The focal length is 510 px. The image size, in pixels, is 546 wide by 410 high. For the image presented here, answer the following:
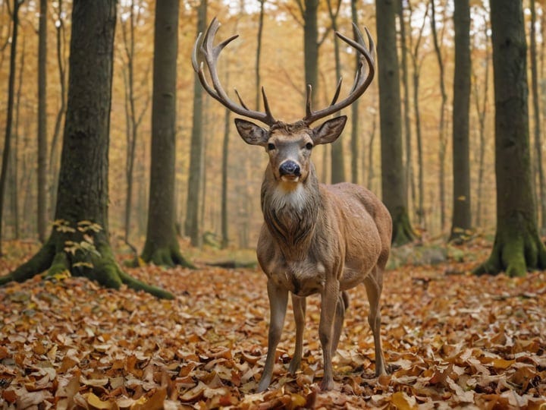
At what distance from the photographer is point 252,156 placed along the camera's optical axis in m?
38.4

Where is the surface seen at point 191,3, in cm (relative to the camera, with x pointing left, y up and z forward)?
(301, 744, 1892)

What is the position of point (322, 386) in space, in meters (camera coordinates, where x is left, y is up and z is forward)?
(-0.38, -1.37, 3.87)

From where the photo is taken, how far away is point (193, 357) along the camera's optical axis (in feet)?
15.0

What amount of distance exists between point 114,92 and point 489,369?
2397 cm

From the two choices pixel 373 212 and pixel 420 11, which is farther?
pixel 420 11

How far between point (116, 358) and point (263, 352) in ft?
4.64

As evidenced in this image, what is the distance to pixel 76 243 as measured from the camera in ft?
24.0

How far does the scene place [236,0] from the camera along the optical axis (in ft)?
67.2

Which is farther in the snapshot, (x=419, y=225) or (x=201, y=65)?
(x=419, y=225)

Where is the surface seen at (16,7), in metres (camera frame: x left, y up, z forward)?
(5.41, 4.17, 10.80)

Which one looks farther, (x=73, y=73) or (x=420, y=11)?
(x=420, y=11)

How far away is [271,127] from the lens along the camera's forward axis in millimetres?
4180

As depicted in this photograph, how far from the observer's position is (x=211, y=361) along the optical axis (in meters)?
4.50

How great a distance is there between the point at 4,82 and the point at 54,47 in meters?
2.89

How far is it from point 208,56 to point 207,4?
14.2 meters

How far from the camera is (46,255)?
7.40 metres

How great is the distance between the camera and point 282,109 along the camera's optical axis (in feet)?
85.2

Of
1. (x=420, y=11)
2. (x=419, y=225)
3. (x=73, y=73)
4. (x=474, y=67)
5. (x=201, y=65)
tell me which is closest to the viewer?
(x=201, y=65)

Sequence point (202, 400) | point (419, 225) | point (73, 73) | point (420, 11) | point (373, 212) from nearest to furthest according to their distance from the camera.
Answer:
point (202, 400)
point (373, 212)
point (73, 73)
point (419, 225)
point (420, 11)

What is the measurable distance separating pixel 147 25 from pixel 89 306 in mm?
16331

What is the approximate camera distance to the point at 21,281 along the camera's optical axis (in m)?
7.06

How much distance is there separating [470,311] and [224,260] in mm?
8469
